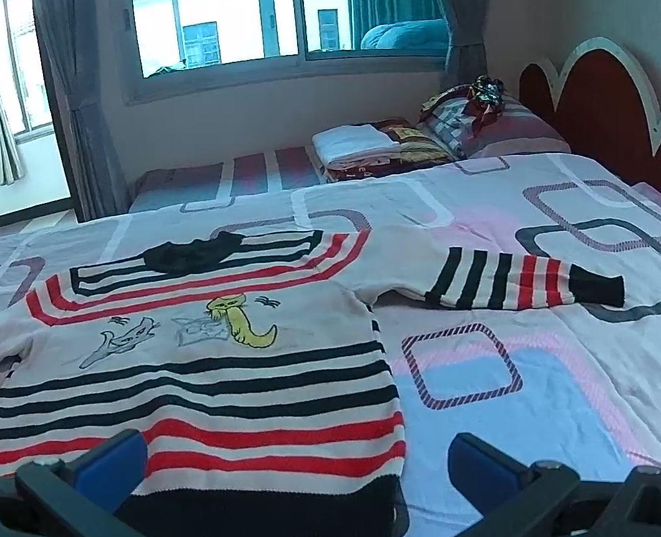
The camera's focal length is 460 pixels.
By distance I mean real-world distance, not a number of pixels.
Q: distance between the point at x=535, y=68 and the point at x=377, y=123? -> 91.1 centimeters
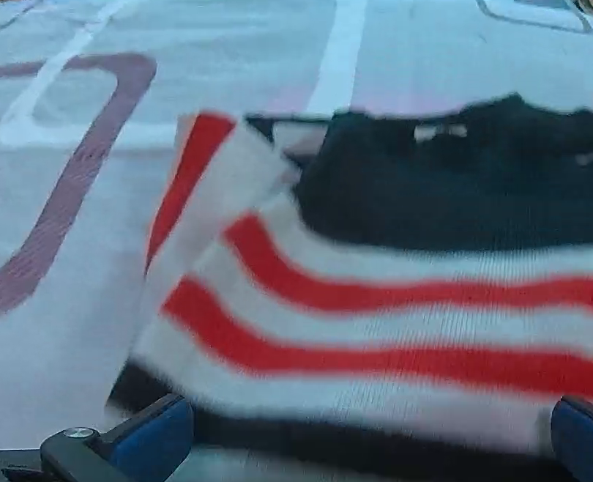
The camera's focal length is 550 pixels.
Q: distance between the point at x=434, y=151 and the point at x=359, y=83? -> 9.3 centimeters
